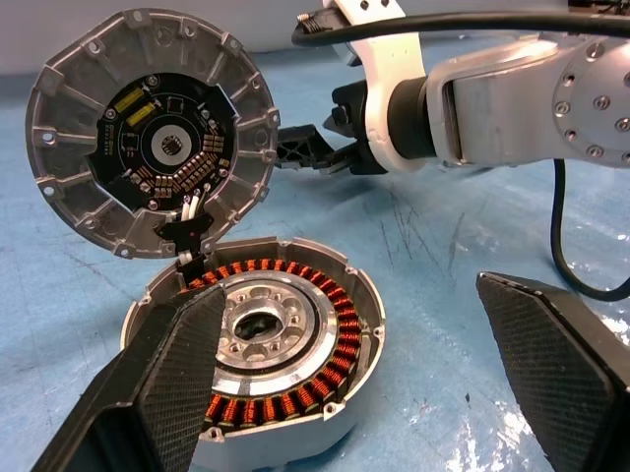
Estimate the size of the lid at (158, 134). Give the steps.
Physical span ≈ 8.8 cm
Endpoints: (53, 208), (255, 67)
Span in pixels = √((255 − 53)² + (208 − 67)²) = 246 px
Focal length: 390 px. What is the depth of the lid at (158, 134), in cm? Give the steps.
Depth = focal length × physical span / span in pixels = 390 × 8.8 / 246 = 14.0 cm
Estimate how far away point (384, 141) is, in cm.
21.5
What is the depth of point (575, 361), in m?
0.07
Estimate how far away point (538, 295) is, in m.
0.08
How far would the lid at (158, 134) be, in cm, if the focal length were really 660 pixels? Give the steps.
Depth = focal length × physical span / span in pixels = 660 × 8.8 / 246 = 23.6 cm
